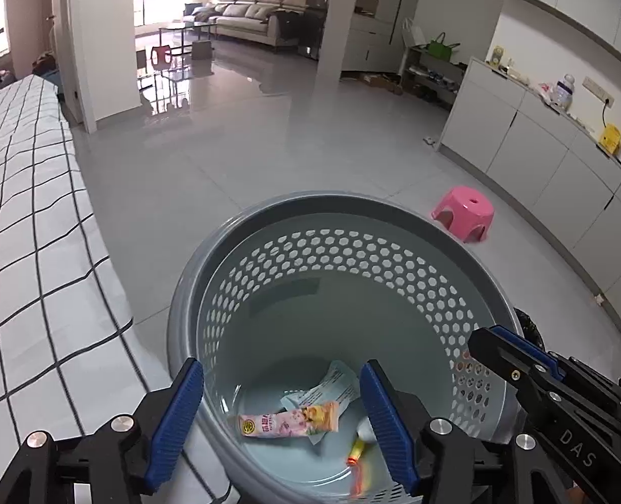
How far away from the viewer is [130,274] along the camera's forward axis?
976 millimetres

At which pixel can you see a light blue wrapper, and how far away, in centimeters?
(332, 387), 36.3 centimeters

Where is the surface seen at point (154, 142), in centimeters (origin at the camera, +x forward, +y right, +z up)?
(161.1, -91.2, 68.5)

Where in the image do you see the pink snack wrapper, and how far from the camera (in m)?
(290, 424), 0.314 m

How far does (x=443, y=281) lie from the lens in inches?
11.04

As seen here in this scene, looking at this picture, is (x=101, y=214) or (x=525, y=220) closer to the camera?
(x=101, y=214)

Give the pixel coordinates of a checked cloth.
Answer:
(3,200)

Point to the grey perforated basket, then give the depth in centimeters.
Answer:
[332, 200], 27.2 centimeters

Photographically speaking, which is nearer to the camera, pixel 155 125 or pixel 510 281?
pixel 510 281

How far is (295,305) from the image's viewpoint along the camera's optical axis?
1.114 feet

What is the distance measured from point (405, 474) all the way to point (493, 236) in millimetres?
1869

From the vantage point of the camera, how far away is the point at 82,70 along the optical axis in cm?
135.6

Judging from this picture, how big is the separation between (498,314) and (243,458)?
0.735 ft

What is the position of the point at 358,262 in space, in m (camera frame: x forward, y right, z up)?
(0.320, 0.050, -0.011)

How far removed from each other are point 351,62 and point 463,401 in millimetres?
3534

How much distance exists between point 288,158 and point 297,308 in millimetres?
1459

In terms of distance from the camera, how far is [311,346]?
0.37 metres

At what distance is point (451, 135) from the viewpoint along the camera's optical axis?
2020mm

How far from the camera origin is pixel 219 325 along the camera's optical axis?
0.775ft

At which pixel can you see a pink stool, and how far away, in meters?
[464,210], 1.380 meters

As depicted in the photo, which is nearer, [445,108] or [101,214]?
[101,214]

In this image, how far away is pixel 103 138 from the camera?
1612mm
